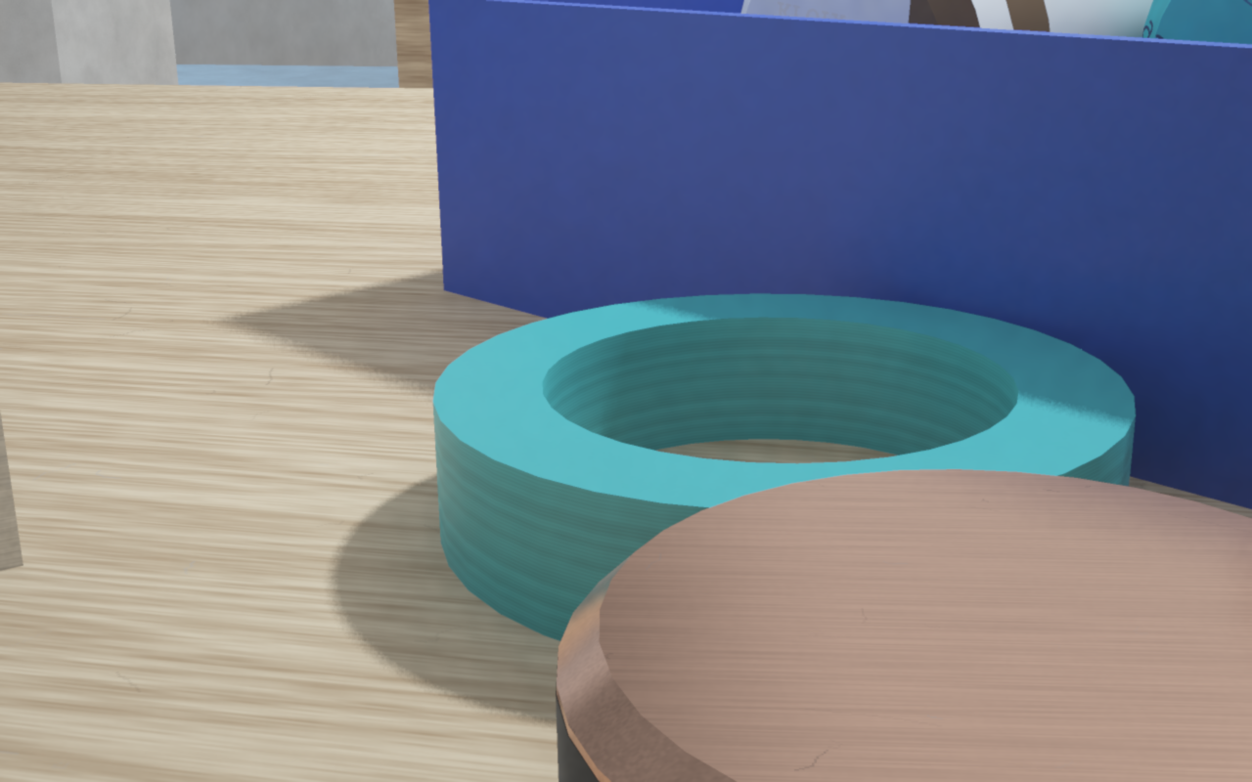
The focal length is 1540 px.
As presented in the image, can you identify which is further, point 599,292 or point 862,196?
point 599,292

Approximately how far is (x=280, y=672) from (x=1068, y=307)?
0.493 feet

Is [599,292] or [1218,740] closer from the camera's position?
[1218,740]

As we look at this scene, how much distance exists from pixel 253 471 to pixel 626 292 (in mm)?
107

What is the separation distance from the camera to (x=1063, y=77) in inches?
10.37

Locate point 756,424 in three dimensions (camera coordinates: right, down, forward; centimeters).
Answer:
(2.5, 0.6, 29.2)

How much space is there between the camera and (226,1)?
3.54m

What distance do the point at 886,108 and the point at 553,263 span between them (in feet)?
0.35

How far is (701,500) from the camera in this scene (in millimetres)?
201

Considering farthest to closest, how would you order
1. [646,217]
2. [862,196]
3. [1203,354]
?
1. [646,217]
2. [862,196]
3. [1203,354]

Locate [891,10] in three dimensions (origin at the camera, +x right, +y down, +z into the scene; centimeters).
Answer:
(5.8, -8.3, 33.7)

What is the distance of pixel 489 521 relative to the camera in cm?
22.1

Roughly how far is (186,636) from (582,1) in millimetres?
242

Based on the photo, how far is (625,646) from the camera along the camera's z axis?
139mm

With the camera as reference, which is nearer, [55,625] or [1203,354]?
[55,625]

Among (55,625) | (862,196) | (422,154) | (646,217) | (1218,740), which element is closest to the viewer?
(1218,740)

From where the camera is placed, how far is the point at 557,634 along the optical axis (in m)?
0.21

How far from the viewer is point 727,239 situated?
328mm

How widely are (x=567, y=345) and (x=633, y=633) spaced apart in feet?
0.43

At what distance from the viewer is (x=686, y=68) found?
12.80 inches

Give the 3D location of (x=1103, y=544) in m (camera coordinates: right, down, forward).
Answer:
(0.049, 0.016, 0.159)

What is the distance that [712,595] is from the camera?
0.488 feet

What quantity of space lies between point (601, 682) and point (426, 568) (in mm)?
109
